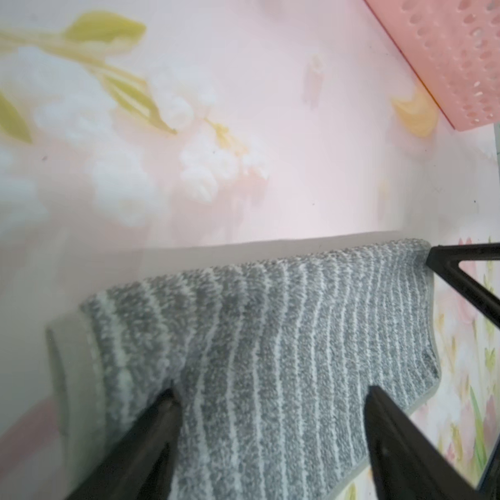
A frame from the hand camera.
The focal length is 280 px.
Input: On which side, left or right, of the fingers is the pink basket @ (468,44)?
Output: Hmm, right.
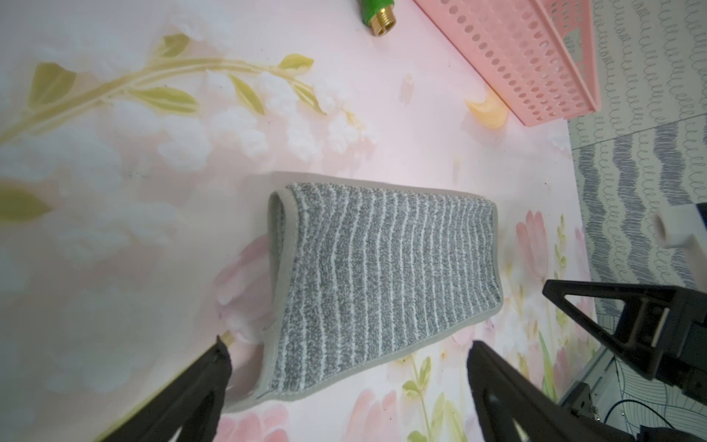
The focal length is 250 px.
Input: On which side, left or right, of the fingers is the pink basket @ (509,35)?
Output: Hmm, right.
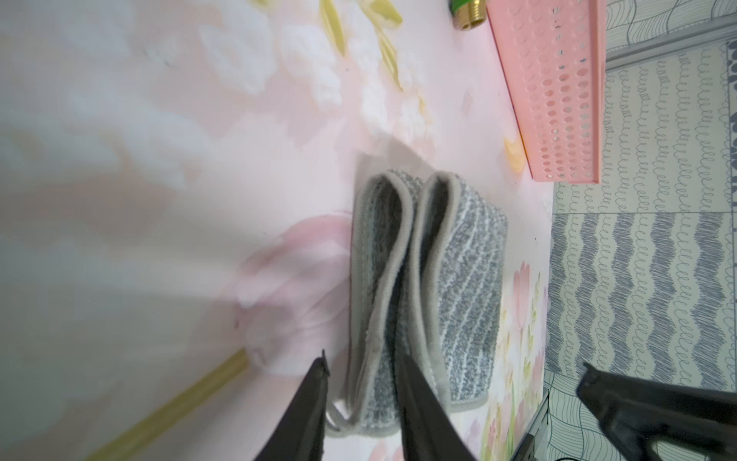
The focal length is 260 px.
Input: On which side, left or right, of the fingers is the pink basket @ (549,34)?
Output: Hmm, right.
